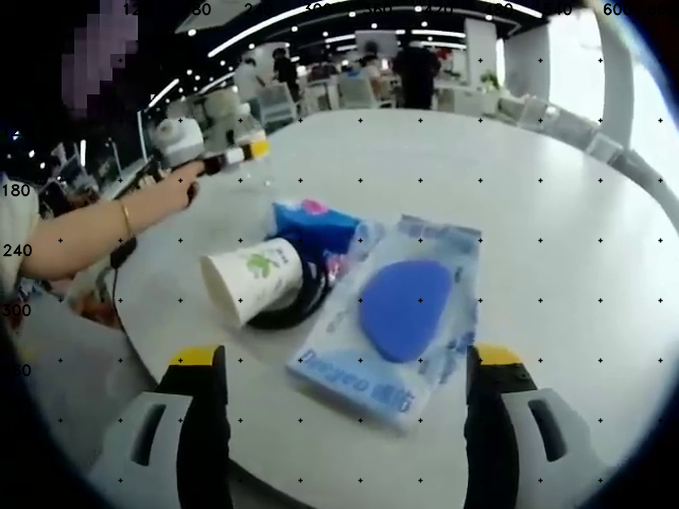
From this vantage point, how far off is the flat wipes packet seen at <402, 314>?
About 178 millimeters.
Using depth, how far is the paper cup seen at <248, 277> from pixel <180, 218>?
About 393 millimeters.
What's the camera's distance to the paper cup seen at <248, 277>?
About 167 millimeters.
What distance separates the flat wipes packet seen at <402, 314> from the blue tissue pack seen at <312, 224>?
About 137 millimeters.
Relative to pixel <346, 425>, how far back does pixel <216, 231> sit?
About 209 millimeters.
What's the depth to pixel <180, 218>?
About 411 millimeters.
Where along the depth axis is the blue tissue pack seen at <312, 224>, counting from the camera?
About 248 millimeters.
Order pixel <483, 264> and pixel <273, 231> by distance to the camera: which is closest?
Pixel <483, 264>.
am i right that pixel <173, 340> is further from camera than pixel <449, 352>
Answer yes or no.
Yes.
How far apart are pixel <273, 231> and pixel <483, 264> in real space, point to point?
About 260 millimeters.
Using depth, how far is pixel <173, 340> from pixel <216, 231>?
About 202 millimeters.
